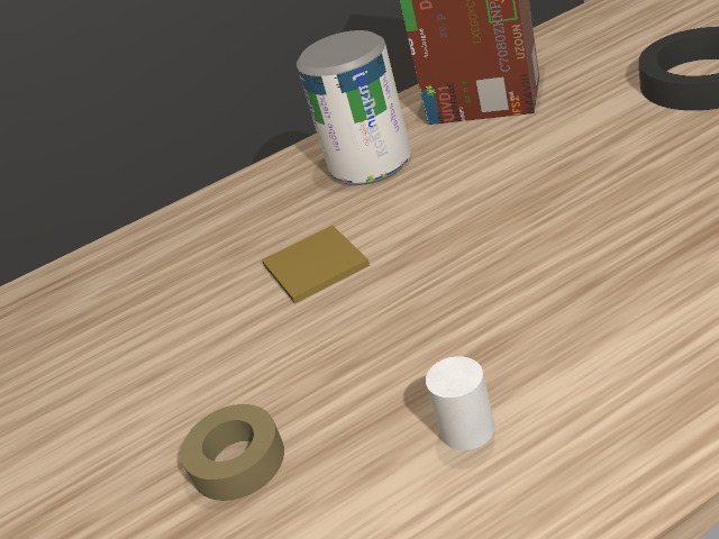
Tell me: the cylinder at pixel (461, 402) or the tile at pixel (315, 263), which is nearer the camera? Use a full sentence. Of the cylinder at pixel (461, 402) and the tile at pixel (315, 263), the shallower in depth is the cylinder.
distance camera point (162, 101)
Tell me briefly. Along the camera's viewing axis, point (162, 101) is 1.027 m out.
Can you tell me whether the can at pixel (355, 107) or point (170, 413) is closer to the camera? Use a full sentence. Comparing how far the can at pixel (355, 107) and point (170, 413) are from the camera, the nearer is point (170, 413).
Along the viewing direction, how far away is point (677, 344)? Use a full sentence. From where the picture was taken, point (677, 344) is about 0.533 m away.
